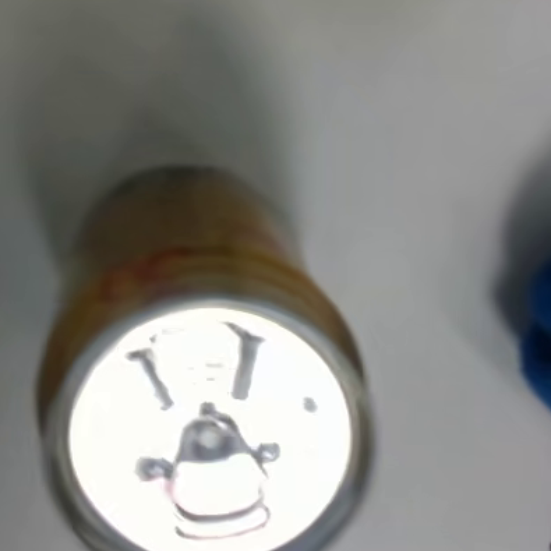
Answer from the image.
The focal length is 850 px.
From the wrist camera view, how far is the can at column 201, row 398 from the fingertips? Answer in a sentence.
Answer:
The distance from the fingertips to the can at column 201, row 398 is 1.2 inches.
